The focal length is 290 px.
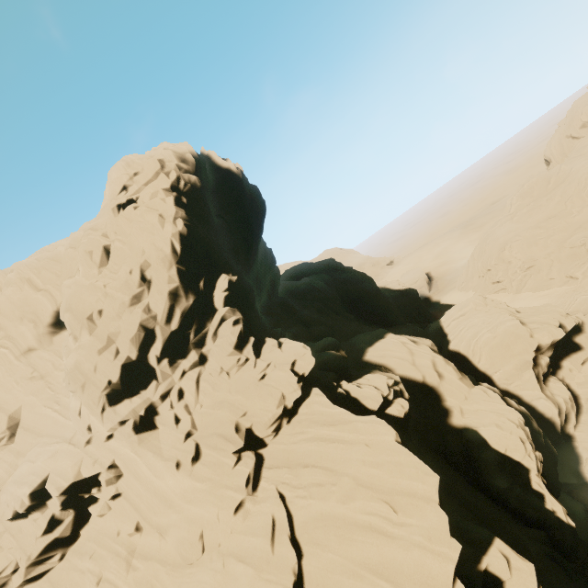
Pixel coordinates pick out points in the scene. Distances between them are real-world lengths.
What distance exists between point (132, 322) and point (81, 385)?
15.5 ft

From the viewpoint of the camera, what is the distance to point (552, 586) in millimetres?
13016

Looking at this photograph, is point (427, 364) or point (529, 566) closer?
point (529, 566)

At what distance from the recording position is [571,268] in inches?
1805

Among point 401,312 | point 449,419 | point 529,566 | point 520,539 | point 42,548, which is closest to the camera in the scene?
point 529,566

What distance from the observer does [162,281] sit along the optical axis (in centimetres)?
1722

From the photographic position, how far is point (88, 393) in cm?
1661

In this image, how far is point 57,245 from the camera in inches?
1022

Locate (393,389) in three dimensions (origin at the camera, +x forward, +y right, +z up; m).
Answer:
(19.72, 6.69, -6.38)

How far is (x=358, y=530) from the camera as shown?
39.4ft

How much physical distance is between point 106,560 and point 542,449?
29.3 m

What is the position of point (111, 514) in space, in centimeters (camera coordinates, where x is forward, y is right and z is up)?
(1675, -1039, -1254)

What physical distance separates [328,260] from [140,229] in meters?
39.4

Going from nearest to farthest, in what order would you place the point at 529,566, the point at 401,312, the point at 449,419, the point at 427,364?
1. the point at 529,566
2. the point at 449,419
3. the point at 427,364
4. the point at 401,312

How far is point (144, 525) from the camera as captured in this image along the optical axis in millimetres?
16312

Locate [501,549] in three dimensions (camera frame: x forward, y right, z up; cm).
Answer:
(1186, 836, -1032)

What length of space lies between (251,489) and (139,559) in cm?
725

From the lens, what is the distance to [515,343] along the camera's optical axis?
28688 millimetres

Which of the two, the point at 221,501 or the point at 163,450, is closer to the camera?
the point at 221,501

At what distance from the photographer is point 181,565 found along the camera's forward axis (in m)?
14.4

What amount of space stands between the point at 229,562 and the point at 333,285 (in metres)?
38.0

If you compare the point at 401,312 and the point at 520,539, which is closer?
the point at 520,539

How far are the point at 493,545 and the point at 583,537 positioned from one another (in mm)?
17039
